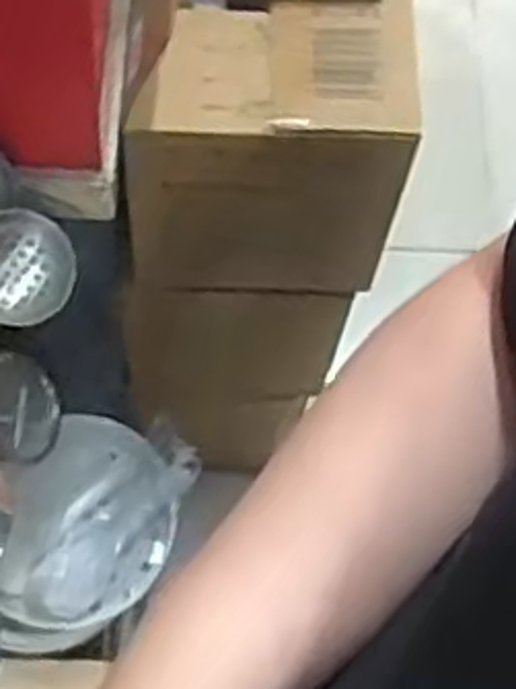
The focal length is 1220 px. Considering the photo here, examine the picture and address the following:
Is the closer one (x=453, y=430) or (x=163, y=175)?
(x=453, y=430)

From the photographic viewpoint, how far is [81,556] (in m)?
1.231

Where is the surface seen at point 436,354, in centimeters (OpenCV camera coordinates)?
(7.0, 0.3, 49.0)

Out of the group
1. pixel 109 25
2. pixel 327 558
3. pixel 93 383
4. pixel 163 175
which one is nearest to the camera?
pixel 327 558

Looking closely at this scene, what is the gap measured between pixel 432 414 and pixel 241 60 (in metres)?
0.454

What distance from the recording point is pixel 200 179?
35.57 inches

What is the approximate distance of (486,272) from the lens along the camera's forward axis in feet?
1.645

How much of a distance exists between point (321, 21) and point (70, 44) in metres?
0.189

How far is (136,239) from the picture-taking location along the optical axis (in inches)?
39.41

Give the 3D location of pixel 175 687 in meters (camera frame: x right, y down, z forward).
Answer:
(-0.030, 0.125, 0.461)

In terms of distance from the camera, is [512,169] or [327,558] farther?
[512,169]

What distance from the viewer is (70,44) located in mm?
811

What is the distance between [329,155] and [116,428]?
516mm

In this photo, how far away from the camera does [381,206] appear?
94.4cm

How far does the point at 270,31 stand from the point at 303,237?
0.177 m

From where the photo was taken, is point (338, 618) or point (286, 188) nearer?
point (338, 618)

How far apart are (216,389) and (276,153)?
1.533 ft

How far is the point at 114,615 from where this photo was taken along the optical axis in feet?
4.014

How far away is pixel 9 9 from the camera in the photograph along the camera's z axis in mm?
771

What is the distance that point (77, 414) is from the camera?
4.138 ft

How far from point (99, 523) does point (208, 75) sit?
1.866 feet

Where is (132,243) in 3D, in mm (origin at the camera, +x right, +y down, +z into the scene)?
(-103, -83, 1004)

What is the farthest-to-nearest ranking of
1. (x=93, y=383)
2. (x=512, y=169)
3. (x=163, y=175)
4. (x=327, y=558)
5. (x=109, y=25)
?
(x=512, y=169) > (x=93, y=383) > (x=163, y=175) > (x=109, y=25) > (x=327, y=558)
